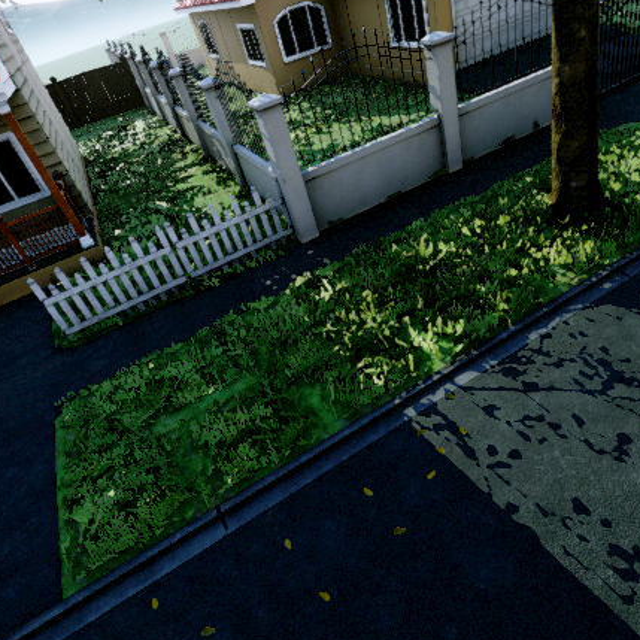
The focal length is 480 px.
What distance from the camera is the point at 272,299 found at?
725cm

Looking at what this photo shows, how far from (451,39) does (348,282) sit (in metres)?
4.72

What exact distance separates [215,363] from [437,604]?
3910mm

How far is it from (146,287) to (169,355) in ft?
5.63

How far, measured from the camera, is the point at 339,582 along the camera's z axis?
409cm

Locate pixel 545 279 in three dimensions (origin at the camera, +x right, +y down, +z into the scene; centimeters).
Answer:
(303, -55, 621)

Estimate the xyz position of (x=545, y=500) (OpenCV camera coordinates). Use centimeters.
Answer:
(194, 154, 409)

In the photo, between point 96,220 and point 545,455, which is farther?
point 96,220

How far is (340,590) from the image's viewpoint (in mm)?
4039

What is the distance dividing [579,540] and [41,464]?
5.76 metres

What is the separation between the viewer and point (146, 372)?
6.73 m

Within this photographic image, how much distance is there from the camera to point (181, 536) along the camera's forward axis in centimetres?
479

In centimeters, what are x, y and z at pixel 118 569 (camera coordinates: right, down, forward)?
(-185, 228, 471)

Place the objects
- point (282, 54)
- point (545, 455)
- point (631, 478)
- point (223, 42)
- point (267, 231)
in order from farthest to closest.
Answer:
point (223, 42) → point (282, 54) → point (267, 231) → point (545, 455) → point (631, 478)

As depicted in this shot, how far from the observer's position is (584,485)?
161 inches

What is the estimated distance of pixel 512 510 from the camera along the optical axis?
411cm

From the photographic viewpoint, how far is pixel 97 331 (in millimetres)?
7928

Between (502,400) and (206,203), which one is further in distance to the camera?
(206,203)

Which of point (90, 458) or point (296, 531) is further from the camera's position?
point (90, 458)

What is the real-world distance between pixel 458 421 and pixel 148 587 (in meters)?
3.28

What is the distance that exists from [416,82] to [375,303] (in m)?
10.7

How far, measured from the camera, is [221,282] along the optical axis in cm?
813

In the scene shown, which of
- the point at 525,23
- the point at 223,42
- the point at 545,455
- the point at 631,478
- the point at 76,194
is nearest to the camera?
the point at 631,478
